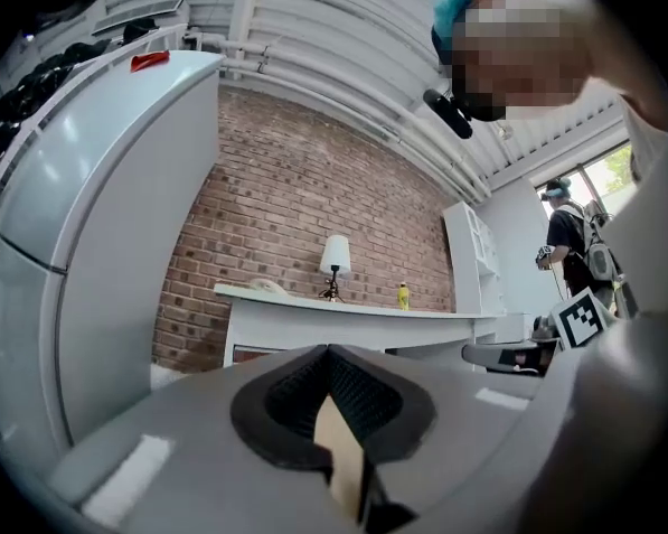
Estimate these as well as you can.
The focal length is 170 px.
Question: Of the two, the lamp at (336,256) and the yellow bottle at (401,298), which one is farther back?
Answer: yellow bottle

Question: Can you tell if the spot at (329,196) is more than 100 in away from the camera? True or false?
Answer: false

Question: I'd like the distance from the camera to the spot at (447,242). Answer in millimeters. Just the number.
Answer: 1718

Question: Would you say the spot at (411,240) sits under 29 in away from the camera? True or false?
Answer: false

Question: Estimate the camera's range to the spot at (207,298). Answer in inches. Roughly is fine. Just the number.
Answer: 26

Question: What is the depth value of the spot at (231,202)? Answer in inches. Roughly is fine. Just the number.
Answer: 31

